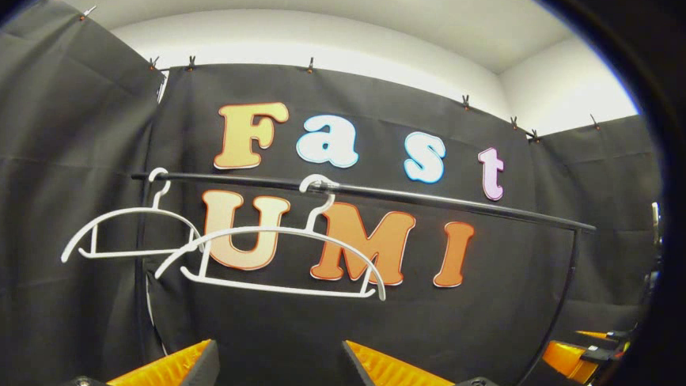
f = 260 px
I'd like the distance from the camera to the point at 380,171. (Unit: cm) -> 94.3
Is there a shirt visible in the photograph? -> No, there is not.
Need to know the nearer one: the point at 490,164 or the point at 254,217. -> point at 254,217
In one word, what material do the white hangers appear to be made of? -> Plastic
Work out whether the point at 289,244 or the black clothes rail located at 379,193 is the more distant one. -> point at 289,244
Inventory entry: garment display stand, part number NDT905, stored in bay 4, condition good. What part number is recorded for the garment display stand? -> NDT905
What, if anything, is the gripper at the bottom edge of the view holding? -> Nothing.
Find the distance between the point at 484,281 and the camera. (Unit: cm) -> 96.5
